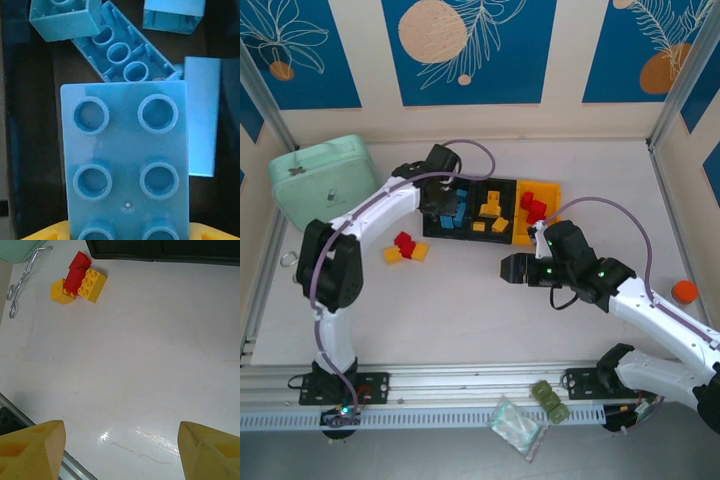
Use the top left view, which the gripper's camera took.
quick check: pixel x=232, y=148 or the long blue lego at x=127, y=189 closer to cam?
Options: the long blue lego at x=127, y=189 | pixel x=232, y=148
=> the long blue lego at x=127, y=189
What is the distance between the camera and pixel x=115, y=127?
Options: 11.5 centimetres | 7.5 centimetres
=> 7.5 centimetres
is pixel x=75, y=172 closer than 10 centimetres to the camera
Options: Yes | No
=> Yes
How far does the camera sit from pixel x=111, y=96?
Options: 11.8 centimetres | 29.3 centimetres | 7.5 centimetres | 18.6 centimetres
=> 7.5 centimetres
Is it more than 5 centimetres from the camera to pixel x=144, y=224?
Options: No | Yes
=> Yes
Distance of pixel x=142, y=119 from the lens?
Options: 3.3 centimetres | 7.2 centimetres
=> 7.2 centimetres
